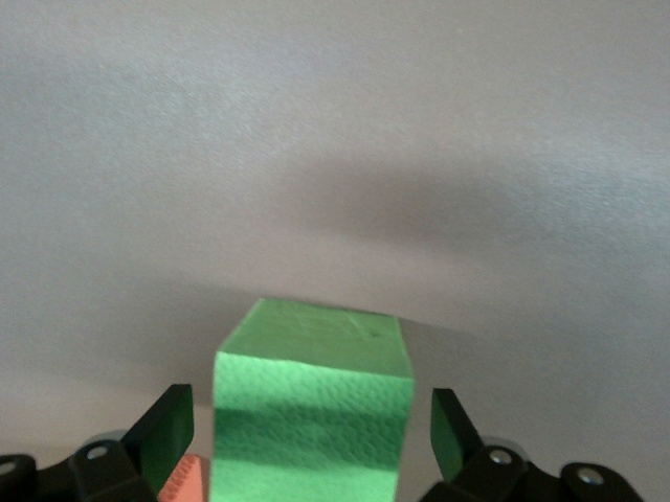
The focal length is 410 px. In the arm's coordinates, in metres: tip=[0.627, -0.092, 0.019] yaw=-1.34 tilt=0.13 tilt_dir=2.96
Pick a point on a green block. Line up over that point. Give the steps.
Green block: at (310, 408)
Where the gripper would land: (312, 408)
Gap right in the picture ≈ 0.003 m
Gap up in the picture ≈ 0.023 m
Picture right, in the arm's axes = (cos(yaw), sin(yaw)) = (cos(-1.34), sin(-1.34)) = (0.229, -0.973)
Picture up, in the arm's axes = (-sin(yaw), cos(yaw)) = (0.973, 0.229)
Move = gap right × picture right + gap up × picture up = 0.003 × (0.229, -0.973) + 0.023 × (0.973, 0.229) = (0.023, 0.002) m
Goal = tip + move = (0.627, -0.092) + (0.023, 0.002) = (0.650, -0.090) m
Distance to move = √(0.023² + 0.002²) = 0.023 m
Lined up before the move (within 0.02 m)? 0.023 ≥ 0.02, so no
